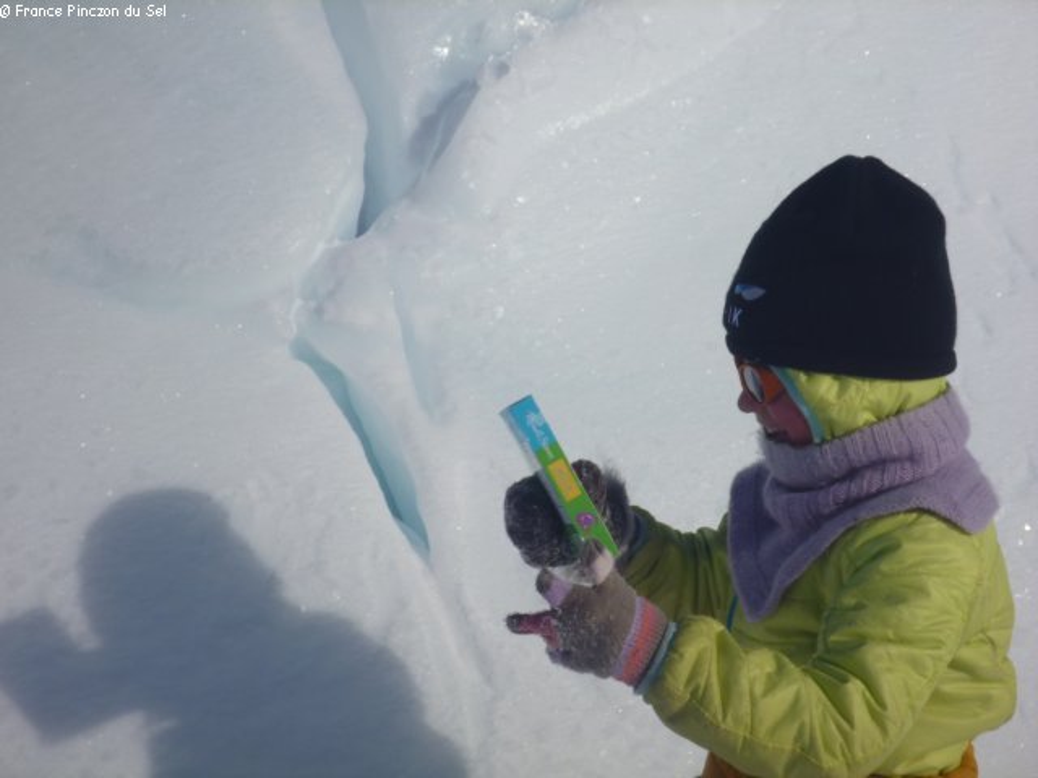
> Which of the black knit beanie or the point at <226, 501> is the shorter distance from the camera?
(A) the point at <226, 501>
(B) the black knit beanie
B
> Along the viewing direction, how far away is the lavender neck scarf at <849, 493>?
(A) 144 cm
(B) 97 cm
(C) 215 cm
A
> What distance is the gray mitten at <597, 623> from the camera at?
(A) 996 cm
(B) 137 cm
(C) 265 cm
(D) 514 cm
B
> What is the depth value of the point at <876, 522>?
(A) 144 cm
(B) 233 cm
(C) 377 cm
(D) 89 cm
A
